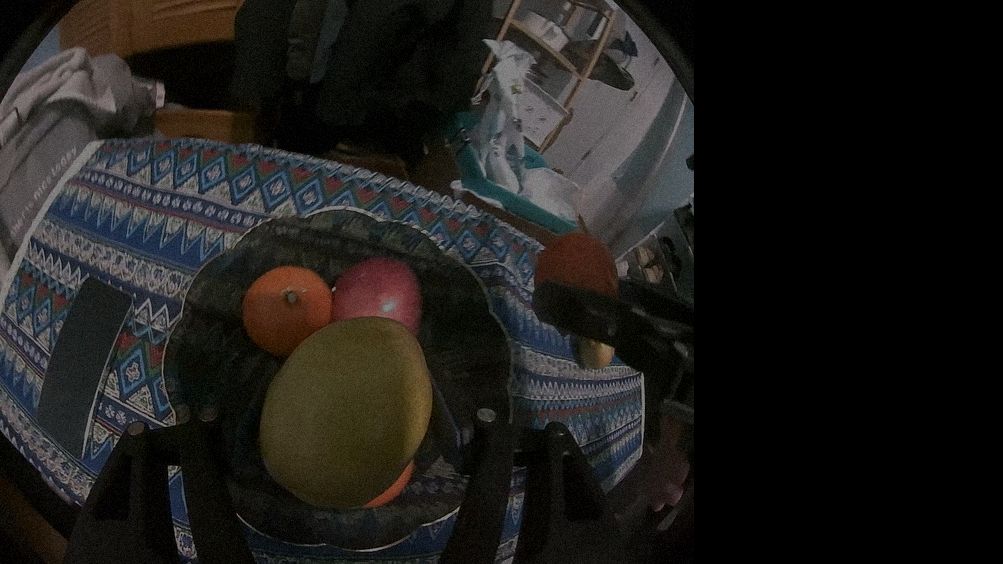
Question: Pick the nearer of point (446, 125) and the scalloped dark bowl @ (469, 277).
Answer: scalloped dark bowl @ (469, 277)

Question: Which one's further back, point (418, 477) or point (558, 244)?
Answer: point (418, 477)

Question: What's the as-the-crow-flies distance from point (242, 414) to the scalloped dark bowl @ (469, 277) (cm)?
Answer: 19

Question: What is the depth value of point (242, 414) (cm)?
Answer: 7

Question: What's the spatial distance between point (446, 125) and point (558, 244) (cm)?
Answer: 52

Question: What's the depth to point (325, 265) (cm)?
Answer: 23

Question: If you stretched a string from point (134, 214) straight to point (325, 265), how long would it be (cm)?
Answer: 21

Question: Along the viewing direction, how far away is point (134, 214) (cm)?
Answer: 20

